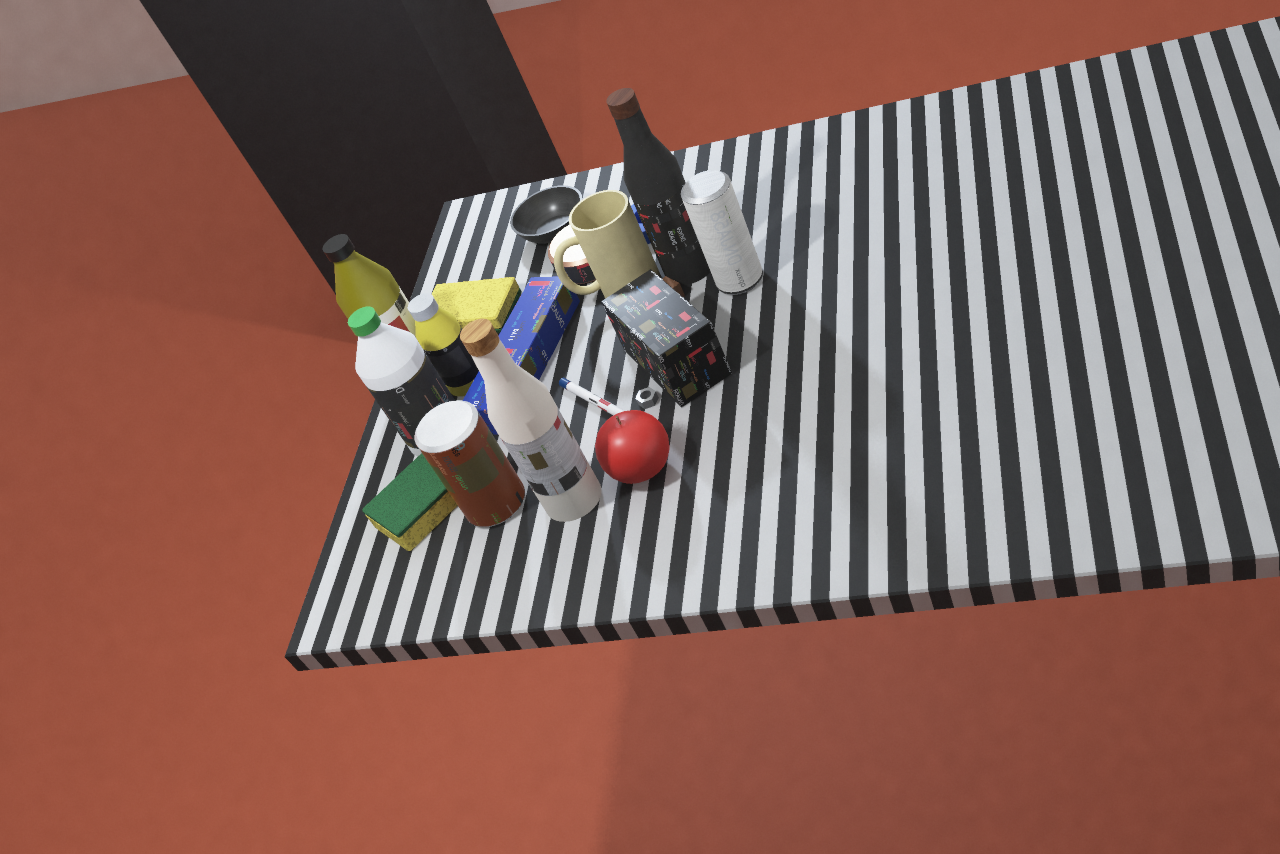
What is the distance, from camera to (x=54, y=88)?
4.821 m

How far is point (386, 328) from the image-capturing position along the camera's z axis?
132.0 centimetres

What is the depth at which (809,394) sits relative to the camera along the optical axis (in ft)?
4.180

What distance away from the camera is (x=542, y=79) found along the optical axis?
3707mm

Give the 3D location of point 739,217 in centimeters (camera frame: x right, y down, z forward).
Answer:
(10.3, -21.7, 135.4)

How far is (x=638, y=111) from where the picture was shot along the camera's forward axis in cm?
132.5

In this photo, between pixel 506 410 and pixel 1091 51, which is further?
pixel 1091 51

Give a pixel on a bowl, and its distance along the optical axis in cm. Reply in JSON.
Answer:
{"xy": [545, 213], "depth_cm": 163.3}

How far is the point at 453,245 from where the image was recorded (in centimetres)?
167.2

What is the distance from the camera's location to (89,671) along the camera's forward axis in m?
2.656

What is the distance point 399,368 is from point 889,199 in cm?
56.4

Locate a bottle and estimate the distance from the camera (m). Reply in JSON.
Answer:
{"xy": [532, 428], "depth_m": 1.180}

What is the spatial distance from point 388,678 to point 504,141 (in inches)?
45.20

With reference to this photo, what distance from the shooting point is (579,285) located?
1522 mm

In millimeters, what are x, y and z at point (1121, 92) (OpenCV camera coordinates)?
(526, -365, 1426)

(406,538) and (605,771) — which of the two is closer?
(406,538)

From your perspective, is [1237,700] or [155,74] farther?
[155,74]

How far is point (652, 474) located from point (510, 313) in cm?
36.9

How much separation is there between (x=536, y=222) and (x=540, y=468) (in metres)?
0.510
